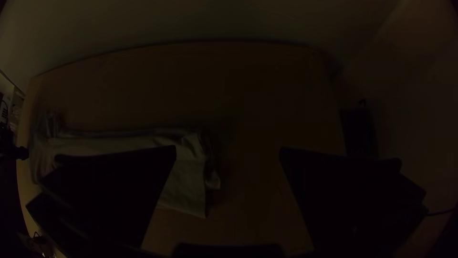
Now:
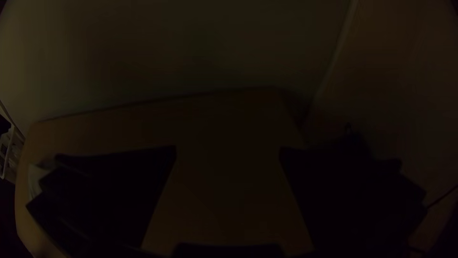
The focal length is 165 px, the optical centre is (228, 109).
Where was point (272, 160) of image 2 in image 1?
[309, 131]
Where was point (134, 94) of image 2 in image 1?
[152, 33]
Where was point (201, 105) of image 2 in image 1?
[235, 52]
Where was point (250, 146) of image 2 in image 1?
[289, 111]
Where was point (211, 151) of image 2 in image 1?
[247, 111]
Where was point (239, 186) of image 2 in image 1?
[274, 157]
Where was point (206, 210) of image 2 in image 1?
[236, 182]
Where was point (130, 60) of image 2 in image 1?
out of view
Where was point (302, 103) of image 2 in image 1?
[332, 69]
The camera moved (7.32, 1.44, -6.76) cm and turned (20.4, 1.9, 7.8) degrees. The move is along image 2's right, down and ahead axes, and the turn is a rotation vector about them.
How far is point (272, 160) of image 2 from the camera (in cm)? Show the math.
In image 1: (309, 131)
Lens distortion: too large to triangulate
Estimated depth ≈ 35.7 cm
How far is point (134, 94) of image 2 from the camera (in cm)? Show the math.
In image 1: (152, 33)
Lens distortion: too large to triangulate
Estimated depth ≈ 45.5 cm
